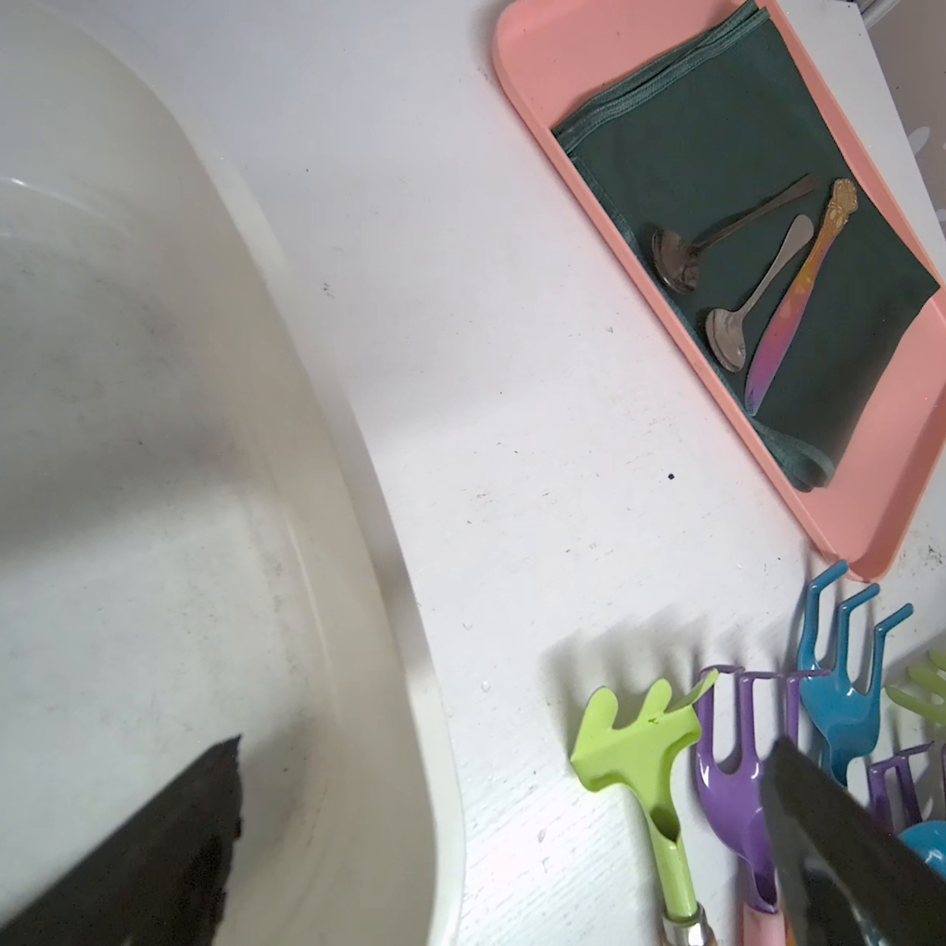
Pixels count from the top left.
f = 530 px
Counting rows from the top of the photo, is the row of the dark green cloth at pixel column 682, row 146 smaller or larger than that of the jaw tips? Smaller
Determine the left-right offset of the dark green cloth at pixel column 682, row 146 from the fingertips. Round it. 11 cm right
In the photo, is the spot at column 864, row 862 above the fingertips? No
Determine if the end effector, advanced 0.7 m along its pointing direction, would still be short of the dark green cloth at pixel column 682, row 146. No
